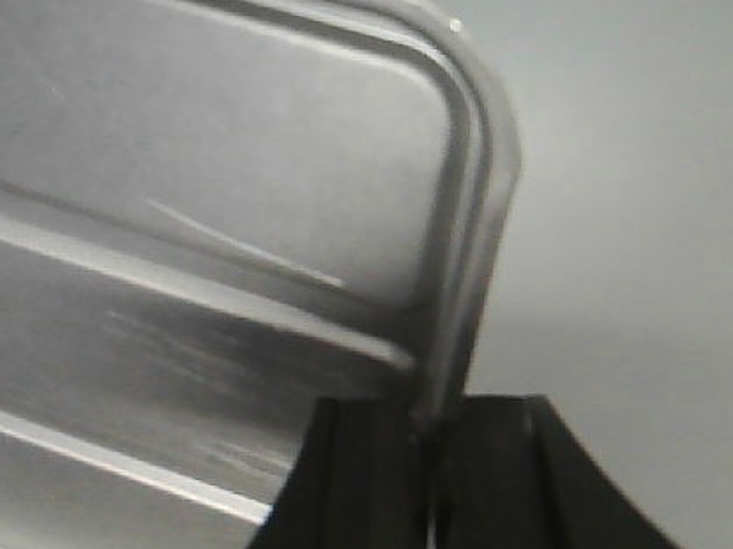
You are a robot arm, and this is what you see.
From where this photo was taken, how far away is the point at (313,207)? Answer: The camera is 126 millimetres from the point at (313,207).
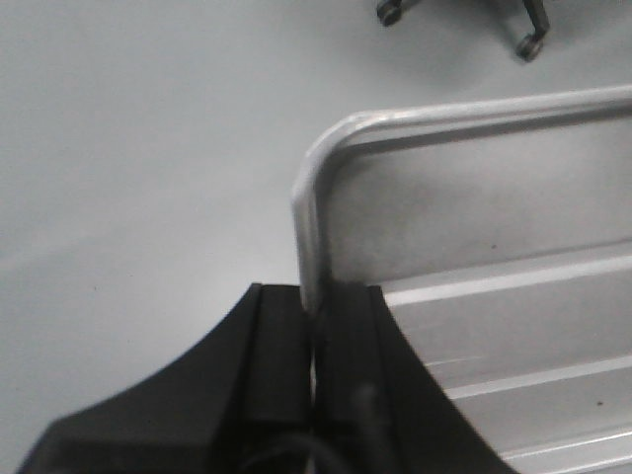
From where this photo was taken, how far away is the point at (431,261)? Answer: The camera is 154 millimetres from the point at (431,261).
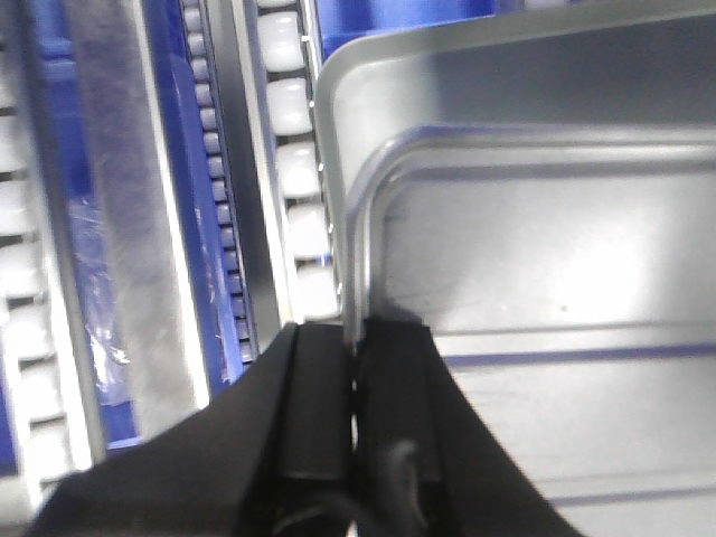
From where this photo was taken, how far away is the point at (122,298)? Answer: The camera is 263 millimetres from the point at (122,298).
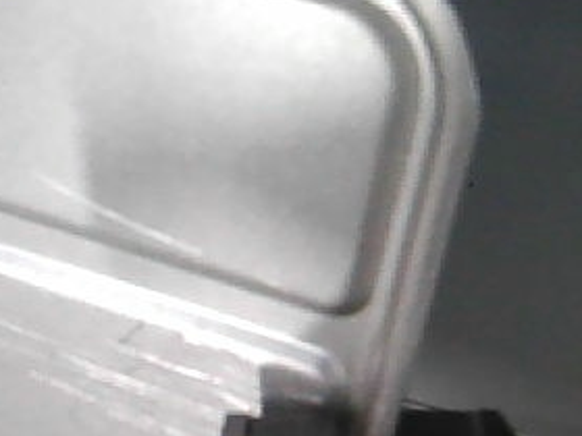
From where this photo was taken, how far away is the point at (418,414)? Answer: The camera is 112 millimetres from the point at (418,414).
